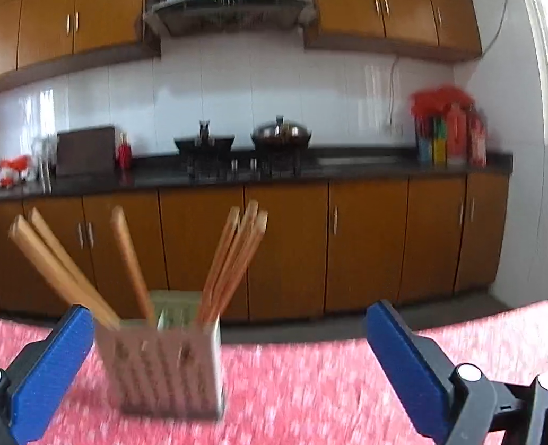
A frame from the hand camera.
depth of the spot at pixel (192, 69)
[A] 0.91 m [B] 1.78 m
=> B
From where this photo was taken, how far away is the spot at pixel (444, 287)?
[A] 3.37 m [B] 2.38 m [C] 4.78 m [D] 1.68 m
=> D
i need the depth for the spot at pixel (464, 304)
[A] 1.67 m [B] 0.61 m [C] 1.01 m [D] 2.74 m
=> A
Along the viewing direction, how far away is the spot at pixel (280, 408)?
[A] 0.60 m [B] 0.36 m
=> B
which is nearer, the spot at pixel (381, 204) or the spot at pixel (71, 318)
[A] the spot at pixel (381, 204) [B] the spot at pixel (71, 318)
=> B
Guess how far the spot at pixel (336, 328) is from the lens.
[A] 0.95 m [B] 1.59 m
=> B
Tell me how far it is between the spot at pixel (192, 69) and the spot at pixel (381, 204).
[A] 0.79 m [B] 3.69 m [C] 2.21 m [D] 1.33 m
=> D
